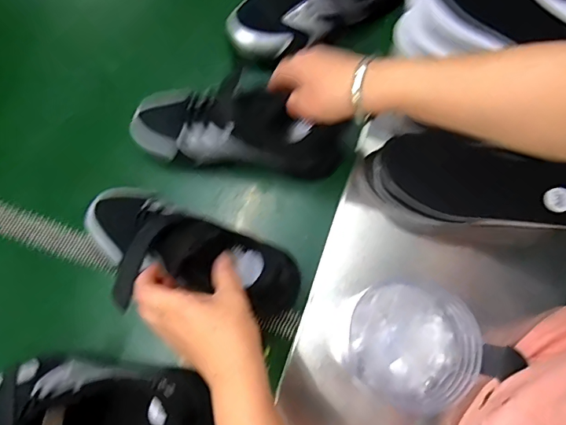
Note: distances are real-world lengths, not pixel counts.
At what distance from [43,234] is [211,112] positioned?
0.235 m

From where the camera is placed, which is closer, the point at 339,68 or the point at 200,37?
the point at 339,68

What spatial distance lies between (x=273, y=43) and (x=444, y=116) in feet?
0.813

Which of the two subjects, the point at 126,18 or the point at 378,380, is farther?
the point at 126,18

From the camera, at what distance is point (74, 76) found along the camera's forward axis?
0.524 m

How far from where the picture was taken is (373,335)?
40.8cm

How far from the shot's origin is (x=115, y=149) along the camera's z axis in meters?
0.520

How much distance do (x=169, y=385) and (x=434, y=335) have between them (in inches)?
9.39

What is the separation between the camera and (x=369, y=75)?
0.350 m

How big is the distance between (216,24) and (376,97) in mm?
279

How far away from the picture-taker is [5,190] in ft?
1.626

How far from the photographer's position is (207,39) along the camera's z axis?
53.8cm

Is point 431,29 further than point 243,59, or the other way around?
point 243,59

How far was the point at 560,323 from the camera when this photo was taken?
40.5 centimetres

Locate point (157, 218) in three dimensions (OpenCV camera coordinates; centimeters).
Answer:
(-11.7, 0.6, 41.8)

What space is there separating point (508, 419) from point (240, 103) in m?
0.334

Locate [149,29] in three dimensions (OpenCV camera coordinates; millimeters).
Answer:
(-160, -220, 537)

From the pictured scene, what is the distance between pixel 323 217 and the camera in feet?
1.590

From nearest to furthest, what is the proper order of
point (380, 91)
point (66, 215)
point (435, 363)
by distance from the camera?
point (380, 91), point (435, 363), point (66, 215)

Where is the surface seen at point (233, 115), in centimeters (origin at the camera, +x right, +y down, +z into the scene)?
(-4.8, -9.6, 44.1)

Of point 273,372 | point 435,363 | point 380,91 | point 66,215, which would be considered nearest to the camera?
point 380,91

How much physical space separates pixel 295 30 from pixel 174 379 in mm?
390

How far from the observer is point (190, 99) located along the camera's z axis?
48.2 centimetres
